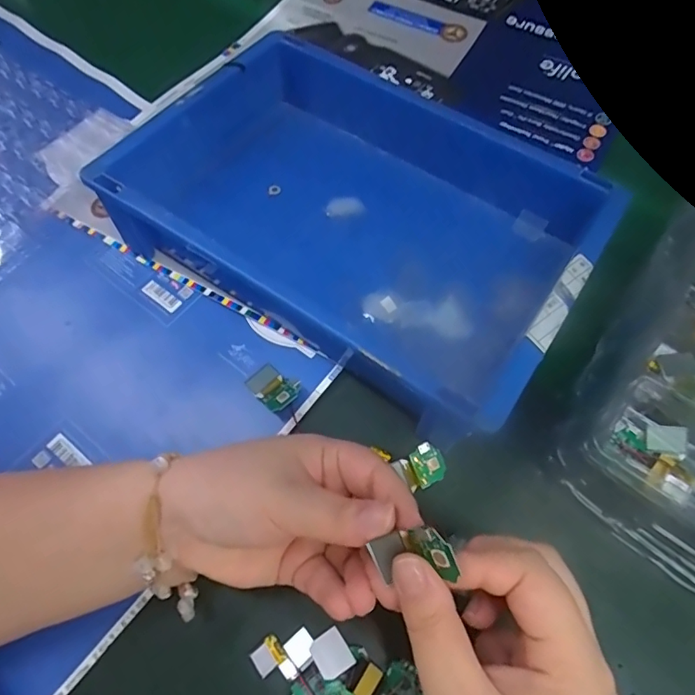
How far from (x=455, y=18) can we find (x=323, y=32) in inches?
5.58

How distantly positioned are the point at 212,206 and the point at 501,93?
0.30 m

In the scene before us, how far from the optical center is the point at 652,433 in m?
0.28

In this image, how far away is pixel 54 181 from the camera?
0.41 m

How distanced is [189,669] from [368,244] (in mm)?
291

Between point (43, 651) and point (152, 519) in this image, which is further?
point (43, 651)

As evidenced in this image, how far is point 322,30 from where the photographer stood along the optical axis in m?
0.54

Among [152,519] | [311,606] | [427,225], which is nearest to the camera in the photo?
[152,519]

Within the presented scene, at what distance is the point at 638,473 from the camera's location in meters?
0.26

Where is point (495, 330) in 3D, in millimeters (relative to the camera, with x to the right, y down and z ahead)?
(100, -11, 338)

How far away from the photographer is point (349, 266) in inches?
14.24

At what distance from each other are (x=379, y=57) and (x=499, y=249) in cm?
27.2

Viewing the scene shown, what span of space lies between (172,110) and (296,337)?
0.18 metres

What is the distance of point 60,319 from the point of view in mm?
362

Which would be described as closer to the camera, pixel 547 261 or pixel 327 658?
pixel 327 658

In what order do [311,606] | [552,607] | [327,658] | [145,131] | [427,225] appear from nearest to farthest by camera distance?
[552,607] < [327,658] < [311,606] < [145,131] < [427,225]

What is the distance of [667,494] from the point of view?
0.847ft

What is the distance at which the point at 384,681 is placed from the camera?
0.852ft

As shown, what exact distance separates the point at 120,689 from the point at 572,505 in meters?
0.27

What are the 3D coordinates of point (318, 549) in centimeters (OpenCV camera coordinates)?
(-1.5, 10.2, 25.4)

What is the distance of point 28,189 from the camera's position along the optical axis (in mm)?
403

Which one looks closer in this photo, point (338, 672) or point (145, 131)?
point (338, 672)

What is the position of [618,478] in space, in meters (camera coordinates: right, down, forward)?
(0.140, 0.068, 0.260)
